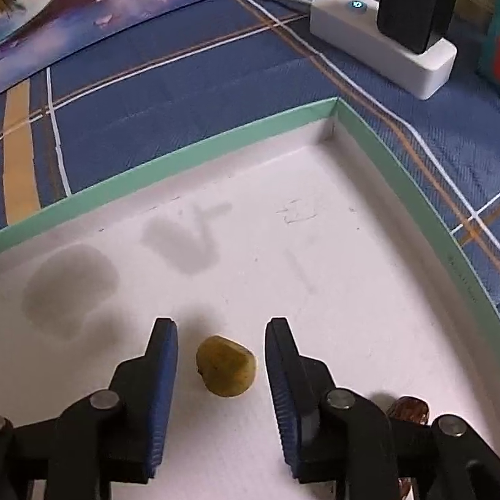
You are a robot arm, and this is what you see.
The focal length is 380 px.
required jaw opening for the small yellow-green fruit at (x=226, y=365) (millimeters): 26
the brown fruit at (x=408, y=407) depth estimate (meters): 0.125
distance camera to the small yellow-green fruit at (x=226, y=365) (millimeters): 140
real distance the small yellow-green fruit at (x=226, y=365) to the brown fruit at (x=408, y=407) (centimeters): 7.7
